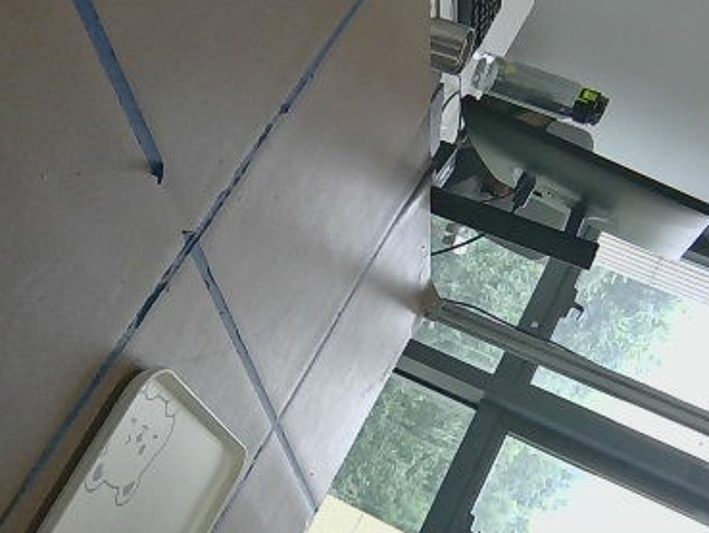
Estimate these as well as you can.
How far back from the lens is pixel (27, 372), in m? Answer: 0.528 meters
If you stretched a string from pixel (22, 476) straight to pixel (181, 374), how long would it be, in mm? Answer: 180 millimeters
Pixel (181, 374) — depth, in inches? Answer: 28.4 inches
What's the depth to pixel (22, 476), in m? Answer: 0.563 meters
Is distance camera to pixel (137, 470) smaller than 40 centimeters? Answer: no
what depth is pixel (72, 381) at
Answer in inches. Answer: 22.7 inches
